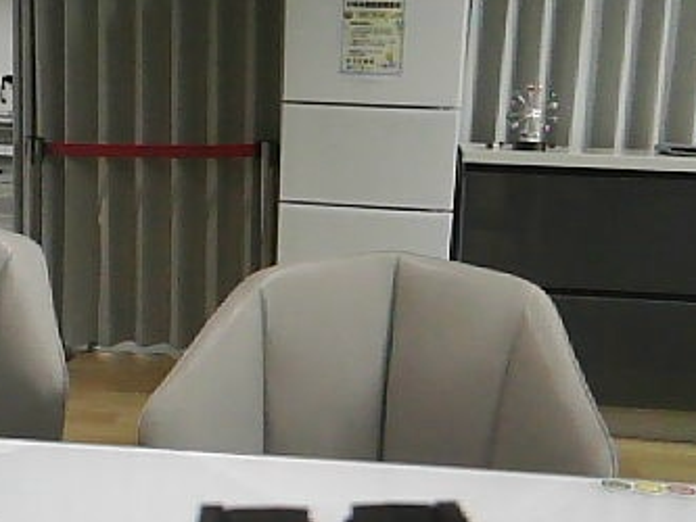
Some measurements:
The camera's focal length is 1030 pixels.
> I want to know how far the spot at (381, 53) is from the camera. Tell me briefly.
The z-distance from the camera to the spot at (381, 53) is 307.9 cm.
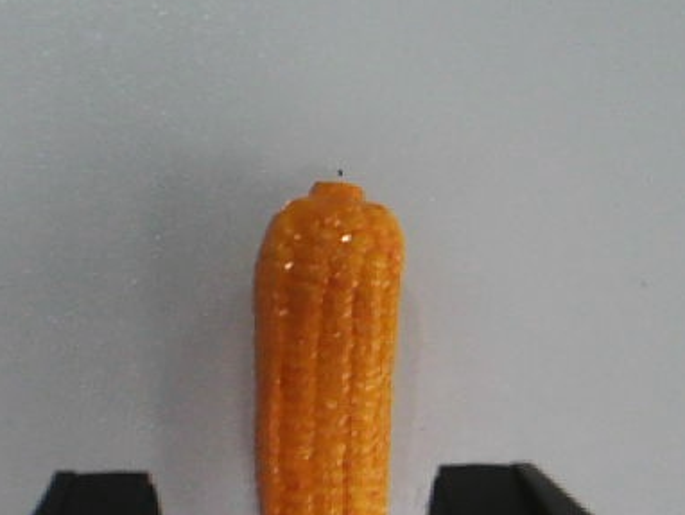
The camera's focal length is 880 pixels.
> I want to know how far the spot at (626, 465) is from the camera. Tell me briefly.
The z-distance from the camera to the spot at (626, 465) is 30.1 cm.
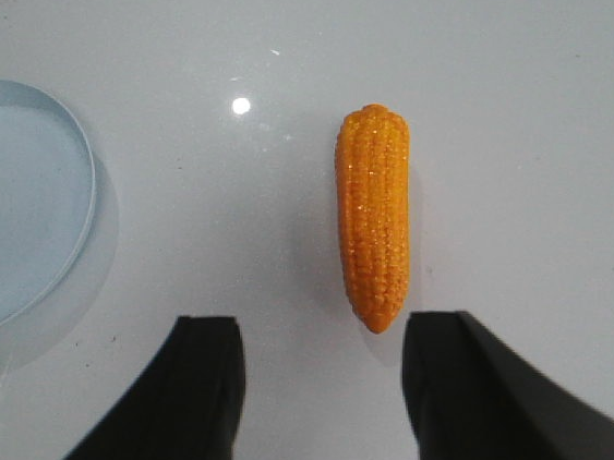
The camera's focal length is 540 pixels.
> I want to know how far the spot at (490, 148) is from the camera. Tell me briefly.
The z-distance from the camera to the spot at (490, 148) is 35.6 cm.
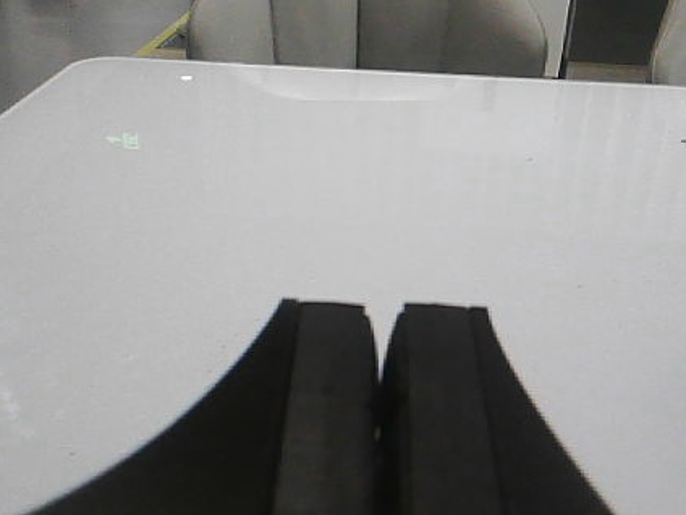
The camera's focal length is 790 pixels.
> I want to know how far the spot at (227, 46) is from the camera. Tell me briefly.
The z-distance from the camera to the spot at (227, 46) is 101.4 cm.
